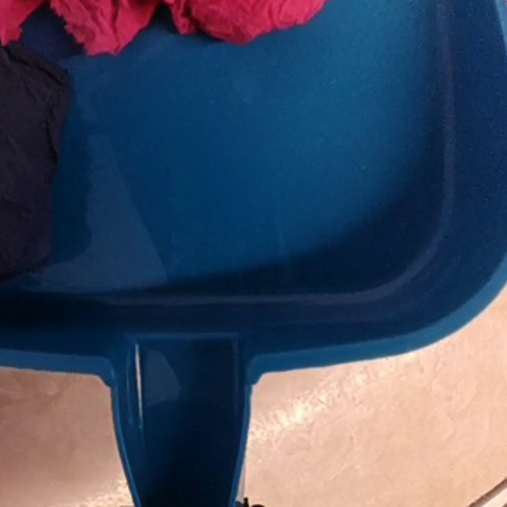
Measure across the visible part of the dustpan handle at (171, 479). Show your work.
True span ≈ 1.7 cm
Edge pixels: (128, 479), (241, 479)
Span in the image = 241 − 128 = 113 px
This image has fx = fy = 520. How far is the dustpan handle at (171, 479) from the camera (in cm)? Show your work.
Distance = focal length × true span ÷ span in the image = 520 × 1.7 ÷ 113 = 7.8 cm
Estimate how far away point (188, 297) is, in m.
0.090
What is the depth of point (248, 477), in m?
0.186
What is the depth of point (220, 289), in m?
0.090
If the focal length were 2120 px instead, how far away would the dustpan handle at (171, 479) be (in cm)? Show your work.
Distance = focal length × true span ÷ span in the image = 2120 × 1.7 ÷ 113 = 31.9 cm
